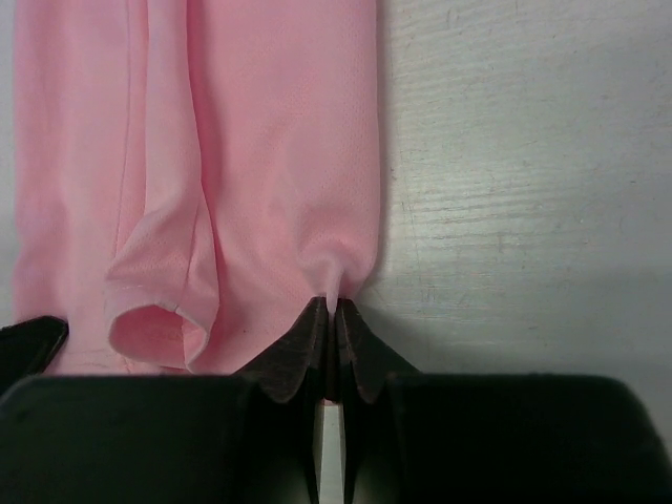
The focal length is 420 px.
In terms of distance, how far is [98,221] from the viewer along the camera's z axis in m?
0.20

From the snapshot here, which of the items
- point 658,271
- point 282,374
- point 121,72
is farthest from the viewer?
point 121,72

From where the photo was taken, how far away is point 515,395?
0.03m

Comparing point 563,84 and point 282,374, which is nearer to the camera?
point 282,374

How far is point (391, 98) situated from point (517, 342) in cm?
9.2

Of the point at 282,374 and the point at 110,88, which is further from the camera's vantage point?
the point at 110,88

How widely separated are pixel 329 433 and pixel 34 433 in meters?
0.13

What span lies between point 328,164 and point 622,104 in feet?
0.30

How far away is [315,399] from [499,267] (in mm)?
72

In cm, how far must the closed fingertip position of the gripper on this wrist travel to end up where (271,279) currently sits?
2.6

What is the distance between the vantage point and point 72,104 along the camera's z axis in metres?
0.21

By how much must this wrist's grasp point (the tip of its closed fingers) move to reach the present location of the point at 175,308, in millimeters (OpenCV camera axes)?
(-57, 3, 8)

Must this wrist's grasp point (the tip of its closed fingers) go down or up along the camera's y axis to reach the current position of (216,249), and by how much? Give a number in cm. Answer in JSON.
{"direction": "up", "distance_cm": 1.9}

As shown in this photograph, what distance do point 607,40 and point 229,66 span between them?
0.446 ft

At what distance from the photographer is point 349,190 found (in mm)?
145

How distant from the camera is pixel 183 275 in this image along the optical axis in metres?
0.17

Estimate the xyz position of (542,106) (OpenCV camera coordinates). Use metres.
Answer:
(0.064, -0.044, 0.125)

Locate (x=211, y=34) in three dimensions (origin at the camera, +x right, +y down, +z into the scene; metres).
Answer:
(-0.052, -0.093, 0.176)

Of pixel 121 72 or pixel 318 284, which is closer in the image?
pixel 318 284

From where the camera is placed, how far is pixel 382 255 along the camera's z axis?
0.14 m

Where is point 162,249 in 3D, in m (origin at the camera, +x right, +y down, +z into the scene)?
(-0.069, 0.000, 0.165)

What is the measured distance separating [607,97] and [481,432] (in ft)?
0.41

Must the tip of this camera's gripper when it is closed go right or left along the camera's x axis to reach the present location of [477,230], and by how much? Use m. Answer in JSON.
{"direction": "right", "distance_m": 0.049}

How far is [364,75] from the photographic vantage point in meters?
0.14

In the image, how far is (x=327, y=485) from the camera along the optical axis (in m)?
0.15

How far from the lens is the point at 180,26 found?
0.17 metres

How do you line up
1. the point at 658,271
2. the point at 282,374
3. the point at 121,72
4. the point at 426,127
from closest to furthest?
the point at 282,374 → the point at 658,271 → the point at 426,127 → the point at 121,72
